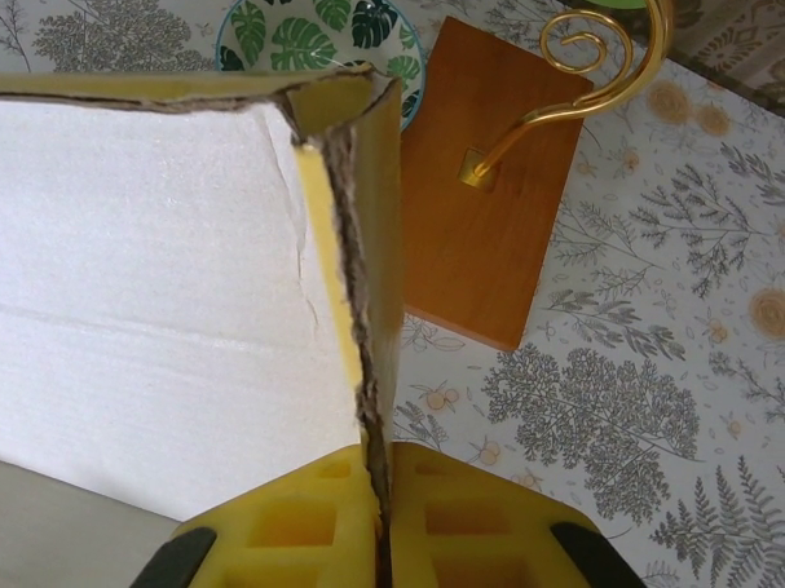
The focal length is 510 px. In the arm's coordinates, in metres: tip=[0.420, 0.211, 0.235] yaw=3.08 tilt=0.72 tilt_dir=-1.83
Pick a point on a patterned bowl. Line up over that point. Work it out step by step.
Patterned bowl: pixel (309, 20)
Going straight down, the gripper lands at: (315, 431)
Offset right in the picture ≈ -0.010 m
Offset up in the picture ≈ 0.256 m
Picture right, in the arm's axes = (cos(yaw), sin(yaw)) = (cos(3.08), sin(3.08)) = (-0.998, 0.062)
Picture up, in the arm's axes = (-sin(yaw), cos(yaw)) = (-0.062, -0.998)
Move = offset right · picture right + offset up · picture up = -0.010 · (-0.998, 0.062) + 0.256 · (-0.062, -0.998) = (-0.006, -0.256) m
Goal = tip + move = (0.420, 0.211) + (-0.006, -0.256) = (0.414, -0.045) m
Length of the move = √((-0.006)² + (-0.256)²) = 0.256 m
Lined up before the move (within 0.02 m)? 0.256 ≥ 0.02, so no
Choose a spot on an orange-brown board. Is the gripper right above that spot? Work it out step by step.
Orange-brown board: pixel (476, 244)
Going straight down, the gripper lands at: (315, 431)
Offset right in the picture ≈ 0.100 m
Offset up in the picture ≈ 0.114 m
Picture right, in the arm's axes = (cos(yaw), sin(yaw)) = (cos(3.08), sin(3.08)) = (-0.998, 0.062)
Picture up, in the arm's axes = (-sin(yaw), cos(yaw)) = (-0.062, -0.998)
Move = offset right · picture right + offset up · picture up = 0.100 · (-0.998, 0.062) + 0.114 · (-0.062, -0.998) = (-0.107, -0.108) m
Goal = tip + move = (0.420, 0.211) + (-0.107, -0.108) = (0.313, 0.103) m
Length of the move = √((-0.107)² + (-0.108)²) = 0.152 m
Lined up (within 0.02 m)? 0.152 ≥ 0.02, so no
